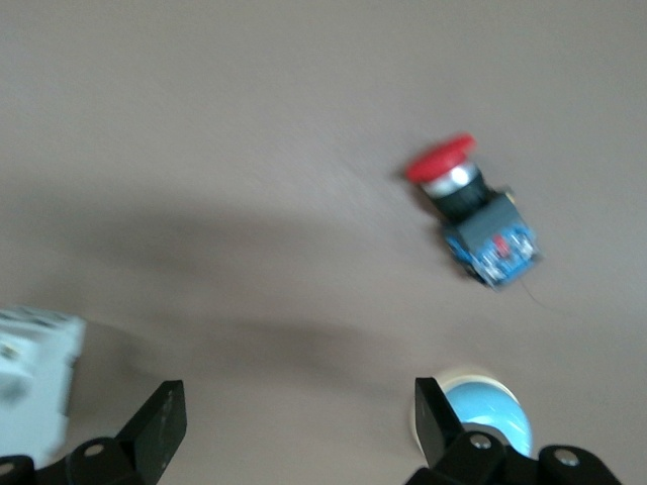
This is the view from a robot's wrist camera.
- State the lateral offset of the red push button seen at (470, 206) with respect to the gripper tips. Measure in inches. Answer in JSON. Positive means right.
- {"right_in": 3.4}
